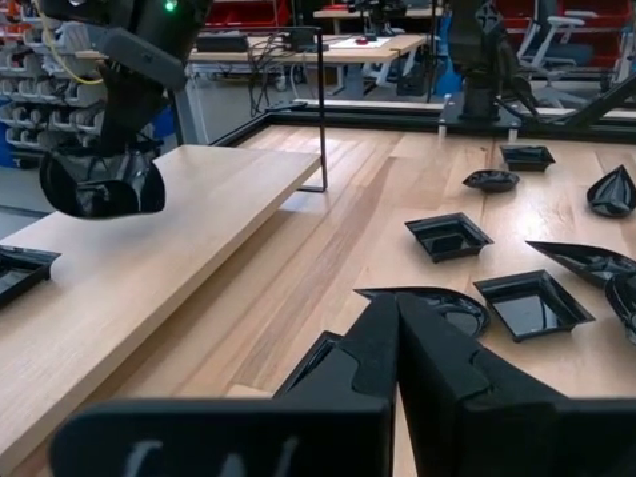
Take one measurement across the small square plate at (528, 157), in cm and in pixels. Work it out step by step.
True size ≈ 6.0 cm
Edge pixels: (504, 158), (552, 158)
Size in pixels = 552 − 504 = 48 px
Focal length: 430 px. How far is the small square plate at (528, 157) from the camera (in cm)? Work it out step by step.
Distance from the camera = focal length × true size ÷ size in pixels = 430 × 6.0 ÷ 48 = 53.8 cm
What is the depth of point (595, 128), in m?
0.640
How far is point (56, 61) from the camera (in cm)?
232.4
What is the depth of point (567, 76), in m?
3.646
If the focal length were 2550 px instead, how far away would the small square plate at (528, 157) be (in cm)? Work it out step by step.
Distance from the camera = focal length × true size ÷ size in pixels = 2550 × 6.0 ÷ 48 = 318.8 cm
